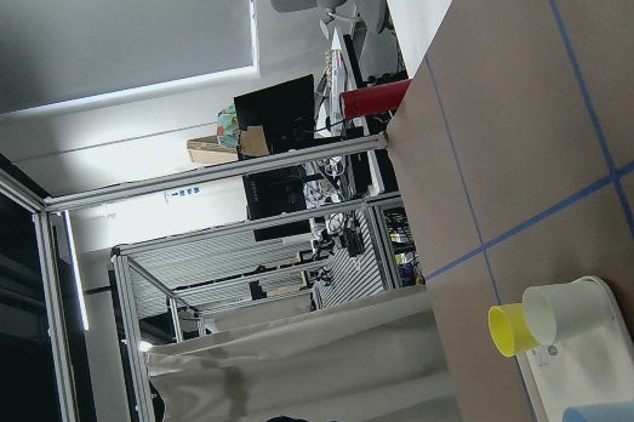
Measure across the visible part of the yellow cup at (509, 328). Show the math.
Real size ≈ 6.8 cm
Opposite edges: (500, 306), (519, 352)
Size in pixels = sqrt((519 - 500)^2 + (352 - 306)^2) = 50 px
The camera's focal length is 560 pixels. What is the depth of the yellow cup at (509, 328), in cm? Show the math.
Distance = focal length * real size / size in pixels = 560 * 6.8 / 50 = 76.2 cm
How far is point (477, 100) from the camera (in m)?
0.93
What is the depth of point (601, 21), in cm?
60.4
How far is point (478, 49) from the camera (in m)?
0.89
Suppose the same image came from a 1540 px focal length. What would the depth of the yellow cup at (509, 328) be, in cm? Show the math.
Distance = focal length * real size / size in pixels = 1540 * 6.8 / 50 = 209.4 cm
